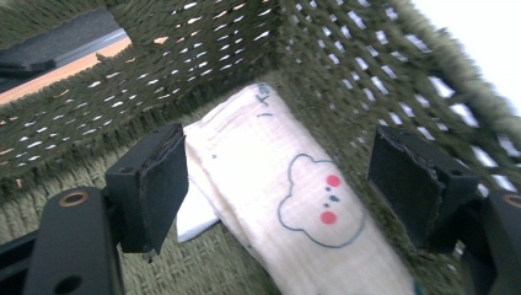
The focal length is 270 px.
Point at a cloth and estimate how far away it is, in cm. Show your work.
Location: (277, 191)
Edges: (248, 249), (343, 179)
Size in the image = sqrt((343 - 248)^2 + (249 - 179)^2) = 118 px
Actual size ≈ 7.8 cm
Distance = focal length * actual size / size in the image = 270 * 7.8 / 118 = 17.8 cm
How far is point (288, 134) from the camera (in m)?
0.191
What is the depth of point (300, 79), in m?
0.187
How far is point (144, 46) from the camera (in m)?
0.143
